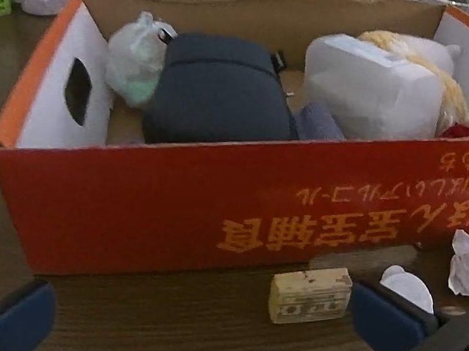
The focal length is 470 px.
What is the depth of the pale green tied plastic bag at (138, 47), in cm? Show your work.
Actual span ≈ 6.0 cm
Edge pixels: (120, 96), (151, 14)
Apparent span = √((151 - 120)² + (96 - 14)²) = 88 px
Distance from the camera = focal length · actual span / apparent span = 470 · 6.0 / 88 = 32.0 cm
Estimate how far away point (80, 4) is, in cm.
33.3
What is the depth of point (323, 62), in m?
0.28
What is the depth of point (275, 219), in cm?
19.0
